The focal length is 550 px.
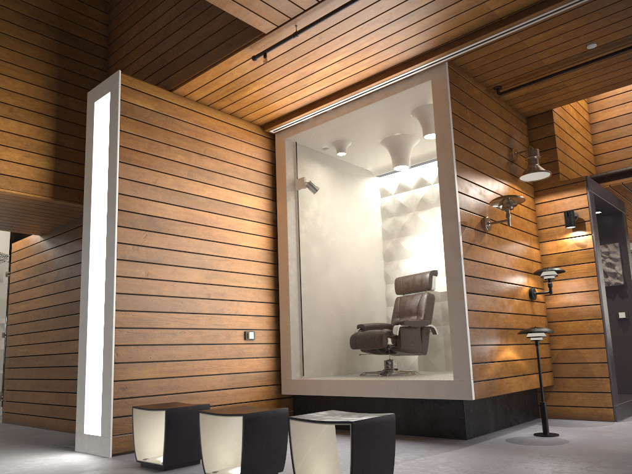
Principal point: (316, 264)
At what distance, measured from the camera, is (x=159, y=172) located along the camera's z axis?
4.69 m

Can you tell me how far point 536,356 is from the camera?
5.06m

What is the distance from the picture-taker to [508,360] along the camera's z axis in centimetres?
465

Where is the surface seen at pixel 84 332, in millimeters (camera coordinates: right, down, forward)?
(-1905, 564, 4494)

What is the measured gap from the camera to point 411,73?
4593 millimetres

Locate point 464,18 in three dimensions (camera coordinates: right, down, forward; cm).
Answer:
(108, -178, 397)

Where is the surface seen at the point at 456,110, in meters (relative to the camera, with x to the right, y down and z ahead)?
(1.16, -1.26, 4.50)

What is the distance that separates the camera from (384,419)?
2.66 m

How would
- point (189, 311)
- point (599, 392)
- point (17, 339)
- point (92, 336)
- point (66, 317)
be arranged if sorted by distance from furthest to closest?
point (17, 339)
point (66, 317)
point (599, 392)
point (189, 311)
point (92, 336)

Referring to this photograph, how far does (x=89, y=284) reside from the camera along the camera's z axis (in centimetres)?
452

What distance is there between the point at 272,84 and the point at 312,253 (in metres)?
1.78

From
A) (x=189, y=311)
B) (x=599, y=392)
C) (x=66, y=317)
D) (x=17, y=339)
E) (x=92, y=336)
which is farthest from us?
(x=17, y=339)

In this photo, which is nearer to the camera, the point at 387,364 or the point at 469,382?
the point at 469,382

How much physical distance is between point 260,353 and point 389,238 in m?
2.35

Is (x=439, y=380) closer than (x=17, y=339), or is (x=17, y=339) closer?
(x=439, y=380)

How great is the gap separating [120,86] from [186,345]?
223 centimetres

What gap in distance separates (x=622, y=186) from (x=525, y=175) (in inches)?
84.7

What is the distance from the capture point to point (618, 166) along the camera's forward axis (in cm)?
640

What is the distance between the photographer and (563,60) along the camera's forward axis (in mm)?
4606

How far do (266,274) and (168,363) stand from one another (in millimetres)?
1400

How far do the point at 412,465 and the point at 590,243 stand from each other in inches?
121

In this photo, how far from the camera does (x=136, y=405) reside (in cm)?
425

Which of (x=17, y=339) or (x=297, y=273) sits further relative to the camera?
(x=17, y=339)
